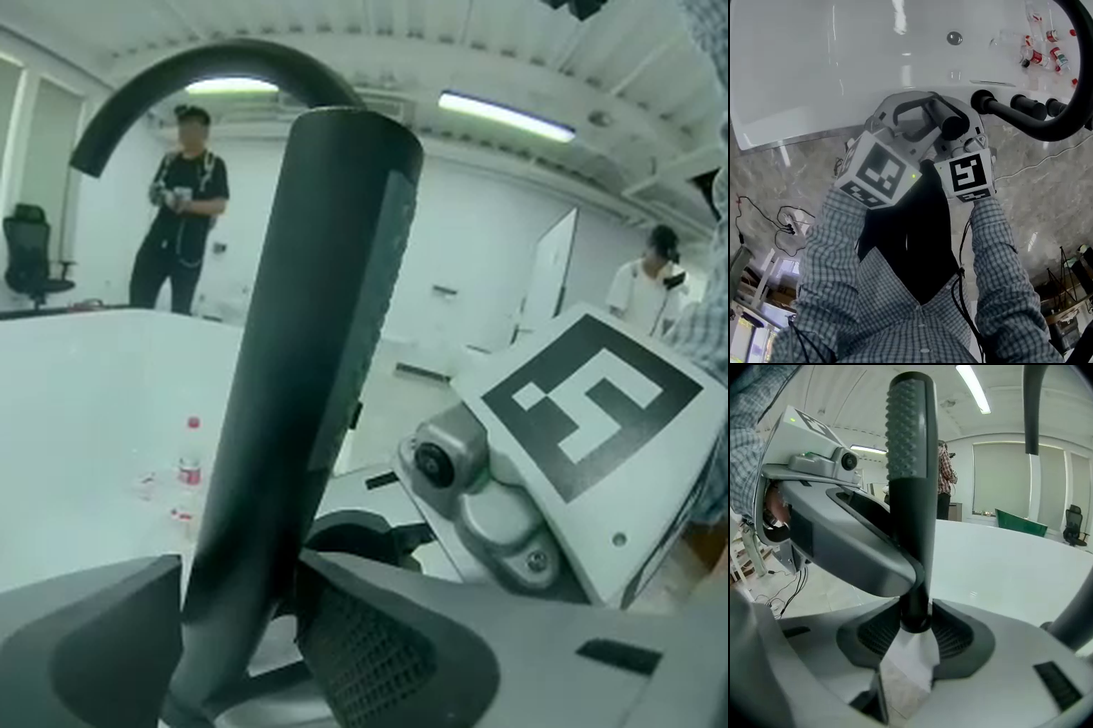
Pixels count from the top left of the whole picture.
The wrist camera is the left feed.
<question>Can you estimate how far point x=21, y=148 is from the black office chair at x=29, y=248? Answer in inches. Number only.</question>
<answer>41.0</answer>
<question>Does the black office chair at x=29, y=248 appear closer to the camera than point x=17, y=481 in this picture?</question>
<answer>No.</answer>
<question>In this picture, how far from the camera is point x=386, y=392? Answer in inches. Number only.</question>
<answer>144.0</answer>
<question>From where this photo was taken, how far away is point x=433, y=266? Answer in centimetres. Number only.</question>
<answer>423.6</answer>
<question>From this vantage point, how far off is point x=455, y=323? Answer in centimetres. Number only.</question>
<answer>440.7</answer>
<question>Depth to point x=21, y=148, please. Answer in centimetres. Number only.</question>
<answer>175.8</answer>
